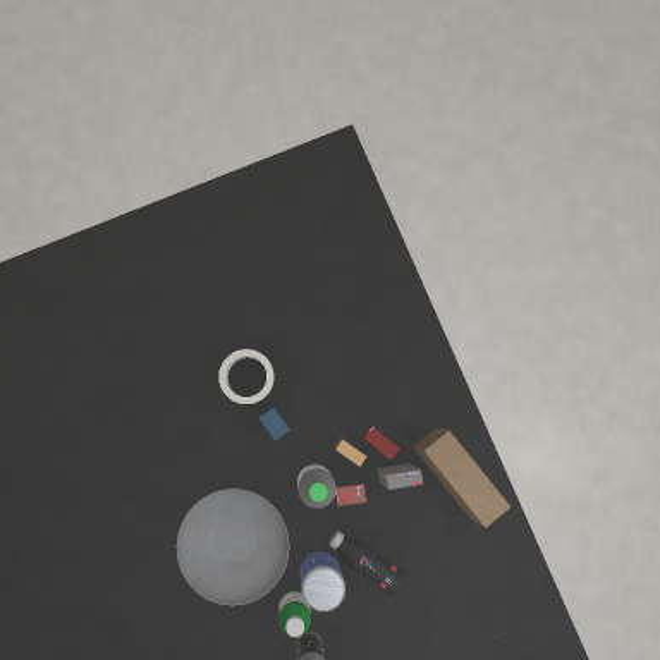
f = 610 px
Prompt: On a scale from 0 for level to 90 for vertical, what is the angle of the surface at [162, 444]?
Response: 0 degrees

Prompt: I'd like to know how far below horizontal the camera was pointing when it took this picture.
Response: 82 degrees

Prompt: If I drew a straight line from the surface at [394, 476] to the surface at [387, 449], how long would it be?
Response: 3.5 in

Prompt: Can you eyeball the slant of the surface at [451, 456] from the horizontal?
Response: 0 degrees

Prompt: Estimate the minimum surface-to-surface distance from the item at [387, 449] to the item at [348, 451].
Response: 0.9 in

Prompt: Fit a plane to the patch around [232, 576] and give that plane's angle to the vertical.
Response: 62 degrees

